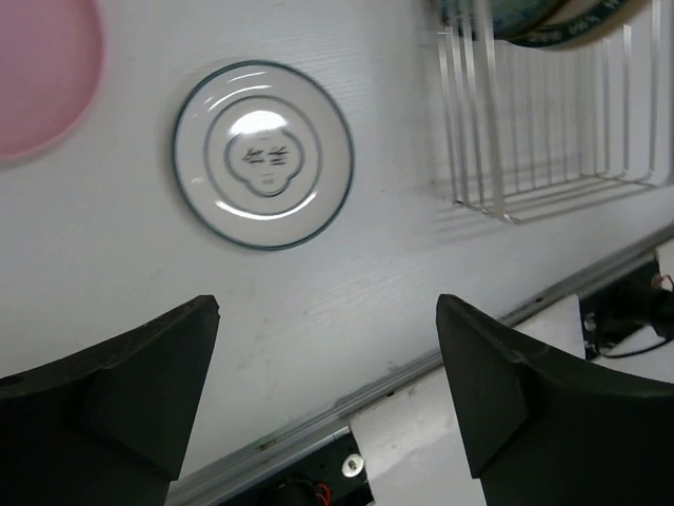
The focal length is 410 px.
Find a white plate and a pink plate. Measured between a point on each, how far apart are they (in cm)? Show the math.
White plate: pixel (263, 148), depth: about 40.9 cm
Pink plate: pixel (50, 37), depth: about 32.9 cm
Gap across the image: about 17.3 cm
Depth gap = 40.9 - 32.9 = 8.0 cm
Distance = sqrt(gap across the image^2 + depth gap^2) = sqrt(17.3^2 + 8.0^2) = 19.1 cm
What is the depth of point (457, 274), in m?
0.536
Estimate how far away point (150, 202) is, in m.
0.377
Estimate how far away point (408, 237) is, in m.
0.498
